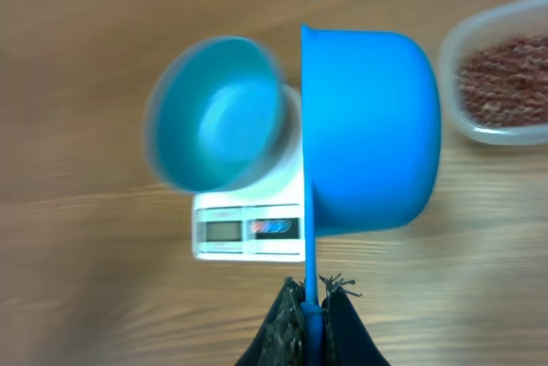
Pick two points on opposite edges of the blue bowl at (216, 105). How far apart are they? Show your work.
Actual span ≈ 16.3 cm
Opposite edges: (215, 38), (215, 189)
Span in the image = 189 - 38 = 151 px
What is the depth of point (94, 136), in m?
0.569
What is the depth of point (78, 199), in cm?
54.7
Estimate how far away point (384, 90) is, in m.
0.101
